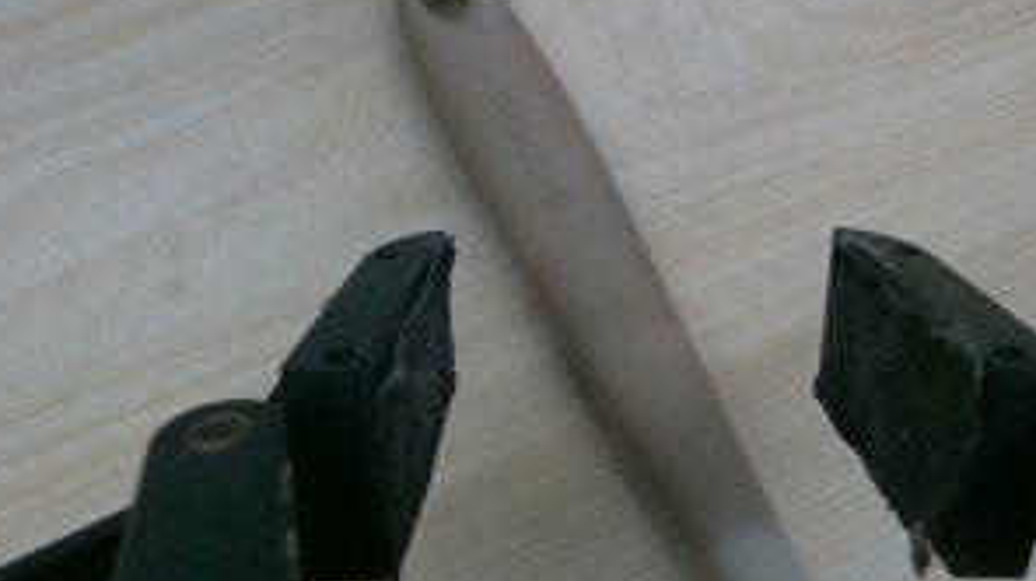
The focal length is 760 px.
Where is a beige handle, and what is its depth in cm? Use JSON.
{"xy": [516, 131], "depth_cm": 14.1}
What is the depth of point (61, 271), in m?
0.138
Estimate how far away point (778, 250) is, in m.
0.157
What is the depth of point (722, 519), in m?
0.143
